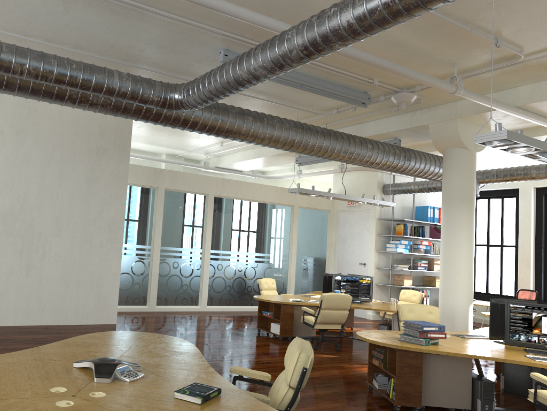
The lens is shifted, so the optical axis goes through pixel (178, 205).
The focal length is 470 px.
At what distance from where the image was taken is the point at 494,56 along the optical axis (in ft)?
20.5

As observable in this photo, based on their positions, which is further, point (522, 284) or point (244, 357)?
point (522, 284)

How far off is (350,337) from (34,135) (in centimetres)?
750

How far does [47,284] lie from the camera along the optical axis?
883 centimetres

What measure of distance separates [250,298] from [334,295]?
4.90 meters

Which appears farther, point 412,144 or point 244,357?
point 412,144

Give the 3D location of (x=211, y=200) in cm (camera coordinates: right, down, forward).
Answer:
(86, -13, 1243)

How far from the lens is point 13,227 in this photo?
338 inches

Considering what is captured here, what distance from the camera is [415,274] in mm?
13862

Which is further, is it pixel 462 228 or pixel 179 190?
pixel 179 190

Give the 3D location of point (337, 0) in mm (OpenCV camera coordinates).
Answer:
(1731, -2232, 5174)

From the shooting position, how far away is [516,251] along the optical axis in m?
13.5

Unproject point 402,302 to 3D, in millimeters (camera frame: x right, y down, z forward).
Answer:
(5120, 2208, 10846)

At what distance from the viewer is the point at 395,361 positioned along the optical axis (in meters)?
5.55

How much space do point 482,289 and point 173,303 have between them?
14075 millimetres

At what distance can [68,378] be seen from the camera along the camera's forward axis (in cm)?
315

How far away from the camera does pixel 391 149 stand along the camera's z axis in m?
8.67

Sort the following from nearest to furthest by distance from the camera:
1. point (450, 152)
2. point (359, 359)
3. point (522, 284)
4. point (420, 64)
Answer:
1. point (420, 64)
2. point (359, 359)
3. point (450, 152)
4. point (522, 284)

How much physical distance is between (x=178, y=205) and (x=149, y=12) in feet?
22.3

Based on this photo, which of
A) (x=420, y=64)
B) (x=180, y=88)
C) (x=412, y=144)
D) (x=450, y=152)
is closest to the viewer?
(x=180, y=88)

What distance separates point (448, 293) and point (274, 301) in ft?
9.69

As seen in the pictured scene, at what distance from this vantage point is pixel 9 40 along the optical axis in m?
6.91

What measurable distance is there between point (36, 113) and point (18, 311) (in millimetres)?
3650
